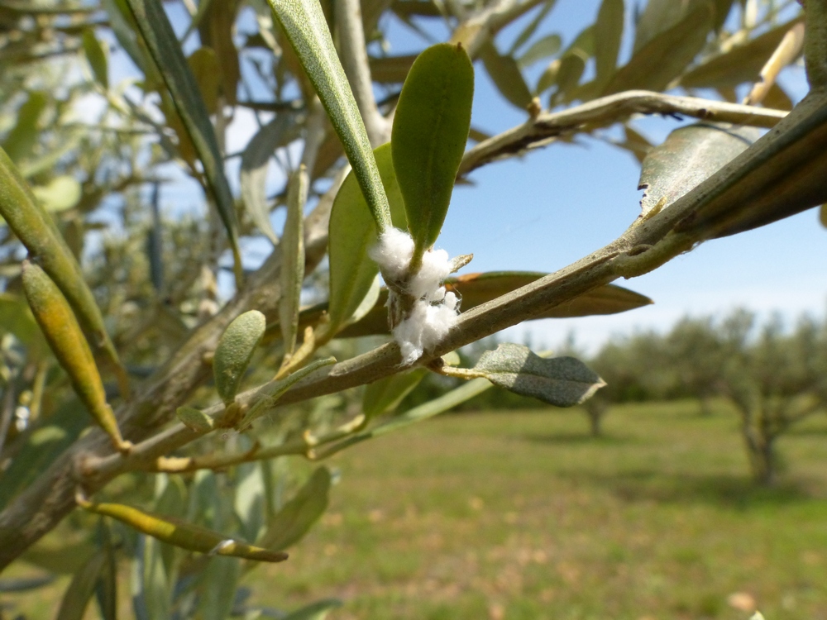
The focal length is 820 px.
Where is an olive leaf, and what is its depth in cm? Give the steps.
Location: (432, 137)
Endpoints: (415, 266), (443, 43)
Size in the image = √((443 - 415)² + (266 - 43)²) = 225 px
Physical size ≈ 3.7 cm
Distance from the camera = focal length · physical size / size in the image = 820 · 3.7 / 225 = 13.5 cm
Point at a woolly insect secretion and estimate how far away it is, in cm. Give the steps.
Location: (421, 293)
Endpoints: (398, 228), (431, 347)
Size in the image = √((431 - 398)² + (347 - 228)²) = 123 px
Physical size ≈ 2.1 cm
Distance from the camera = focal length · physical size / size in the image = 820 · 2.1 / 123 = 14.0 cm
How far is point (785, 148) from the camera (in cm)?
11.7
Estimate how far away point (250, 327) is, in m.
0.149
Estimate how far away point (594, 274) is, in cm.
13.2
